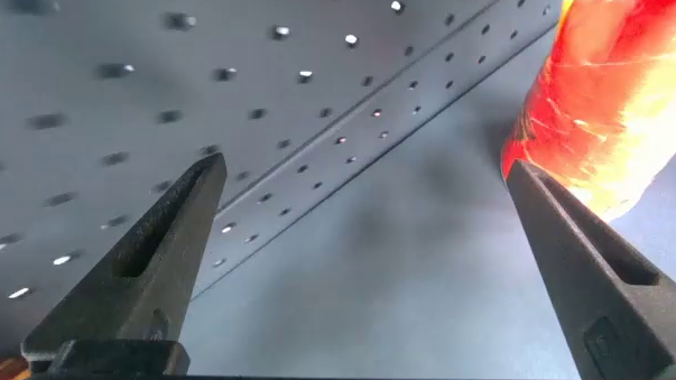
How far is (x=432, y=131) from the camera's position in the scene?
22.5 cm

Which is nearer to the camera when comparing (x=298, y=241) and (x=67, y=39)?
(x=67, y=39)

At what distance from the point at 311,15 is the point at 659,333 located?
0.129 meters

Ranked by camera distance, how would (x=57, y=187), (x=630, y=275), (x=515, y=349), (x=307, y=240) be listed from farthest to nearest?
1. (x=307, y=240)
2. (x=515, y=349)
3. (x=57, y=187)
4. (x=630, y=275)

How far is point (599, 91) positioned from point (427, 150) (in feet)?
0.353

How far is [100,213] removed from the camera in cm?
14.0

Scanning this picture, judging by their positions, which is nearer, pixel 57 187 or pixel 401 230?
pixel 57 187

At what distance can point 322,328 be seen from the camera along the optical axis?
196 mm

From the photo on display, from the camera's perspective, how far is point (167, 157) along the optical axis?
0.140 metres

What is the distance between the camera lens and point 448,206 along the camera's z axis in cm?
20.4

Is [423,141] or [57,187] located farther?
[423,141]

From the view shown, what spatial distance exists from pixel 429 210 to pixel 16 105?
7.06 inches

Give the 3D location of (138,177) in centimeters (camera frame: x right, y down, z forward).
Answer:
(-7.5, -0.5, 13.8)

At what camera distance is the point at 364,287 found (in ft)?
0.652

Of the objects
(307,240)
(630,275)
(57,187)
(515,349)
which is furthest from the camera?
(307,240)

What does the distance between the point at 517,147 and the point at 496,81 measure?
0.218 ft

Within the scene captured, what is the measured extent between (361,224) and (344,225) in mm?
10

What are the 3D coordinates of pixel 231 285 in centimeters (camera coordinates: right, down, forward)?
(-6.3, 5.7, 21.9)

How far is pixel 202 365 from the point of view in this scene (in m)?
0.204

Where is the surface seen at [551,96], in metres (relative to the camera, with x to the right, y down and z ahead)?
(0.082, -0.036, 0.140)

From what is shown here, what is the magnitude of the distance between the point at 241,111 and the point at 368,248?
4.12 inches

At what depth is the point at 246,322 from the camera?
0.683 feet

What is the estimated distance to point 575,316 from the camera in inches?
3.55
